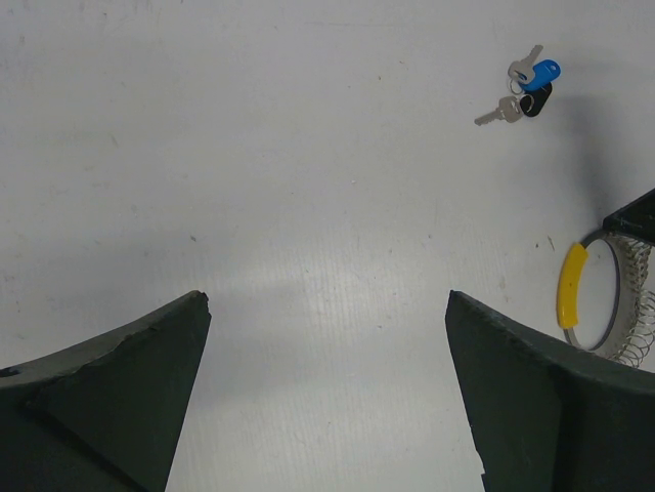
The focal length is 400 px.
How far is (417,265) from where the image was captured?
34.0 cm

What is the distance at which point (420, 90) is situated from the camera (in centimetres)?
35.7

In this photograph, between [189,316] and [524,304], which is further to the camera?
[524,304]

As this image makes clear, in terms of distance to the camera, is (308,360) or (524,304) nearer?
(308,360)

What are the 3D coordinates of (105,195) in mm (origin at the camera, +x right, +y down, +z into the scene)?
(-160, -39, 286)

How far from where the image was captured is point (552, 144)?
15.25 inches

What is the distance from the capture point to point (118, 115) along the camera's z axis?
0.294 m

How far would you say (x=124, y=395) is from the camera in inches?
3.47

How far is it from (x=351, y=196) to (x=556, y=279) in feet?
0.695

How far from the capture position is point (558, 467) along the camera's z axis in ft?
0.248

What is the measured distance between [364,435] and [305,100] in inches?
10.76

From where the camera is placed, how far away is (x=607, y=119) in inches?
16.04

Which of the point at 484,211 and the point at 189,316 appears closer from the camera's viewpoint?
the point at 189,316

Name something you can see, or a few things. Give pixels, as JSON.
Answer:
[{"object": "keyring", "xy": [588, 292]}]

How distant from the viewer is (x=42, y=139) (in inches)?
11.01

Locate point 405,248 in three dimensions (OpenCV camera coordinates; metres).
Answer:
(0.066, -0.001, 0.339)

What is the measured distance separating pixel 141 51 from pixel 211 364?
0.791 ft

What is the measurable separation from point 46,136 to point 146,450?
271mm
